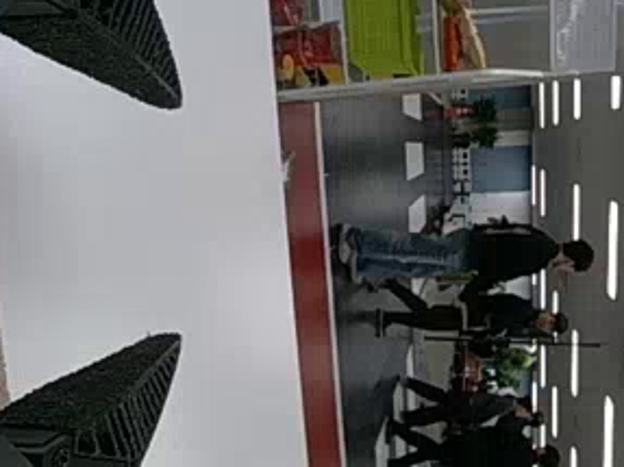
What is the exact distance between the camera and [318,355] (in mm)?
3080

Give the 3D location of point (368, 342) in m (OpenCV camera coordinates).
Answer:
(0.498, 0.941, 4.078)

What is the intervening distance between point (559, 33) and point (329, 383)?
8.213ft

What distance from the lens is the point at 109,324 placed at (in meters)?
0.314

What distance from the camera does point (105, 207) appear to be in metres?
0.312

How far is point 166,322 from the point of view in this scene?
1.199 feet

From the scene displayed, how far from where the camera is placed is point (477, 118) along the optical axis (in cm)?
863.1

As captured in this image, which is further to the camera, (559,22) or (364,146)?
(364,146)

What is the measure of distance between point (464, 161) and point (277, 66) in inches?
311.94

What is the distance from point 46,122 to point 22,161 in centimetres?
2.7

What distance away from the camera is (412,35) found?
55.15 inches

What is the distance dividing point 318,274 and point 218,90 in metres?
2.656

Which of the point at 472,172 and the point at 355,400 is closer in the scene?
the point at 355,400

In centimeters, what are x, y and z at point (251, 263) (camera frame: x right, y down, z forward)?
(-6.0, 3.1, 49.2)

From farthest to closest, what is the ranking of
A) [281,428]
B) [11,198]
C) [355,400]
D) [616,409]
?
[616,409] > [355,400] > [281,428] > [11,198]

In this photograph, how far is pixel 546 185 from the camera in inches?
314.17

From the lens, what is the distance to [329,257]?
324.3 cm

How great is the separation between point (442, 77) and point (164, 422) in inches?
46.90

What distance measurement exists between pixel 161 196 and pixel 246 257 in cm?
13.9

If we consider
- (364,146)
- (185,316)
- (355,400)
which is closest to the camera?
(185,316)

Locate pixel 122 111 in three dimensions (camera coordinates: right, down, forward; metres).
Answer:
(-0.124, -0.081, 0.325)

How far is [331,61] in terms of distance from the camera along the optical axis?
150.1 cm

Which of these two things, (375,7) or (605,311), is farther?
(605,311)
